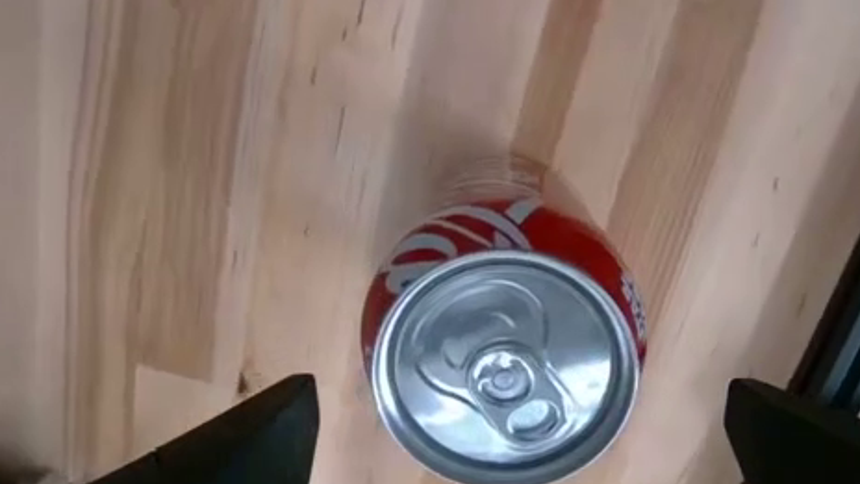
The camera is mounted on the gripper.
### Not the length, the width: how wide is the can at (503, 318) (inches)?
approx. 2.4 in

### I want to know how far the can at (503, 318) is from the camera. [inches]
approx. 4.6 in

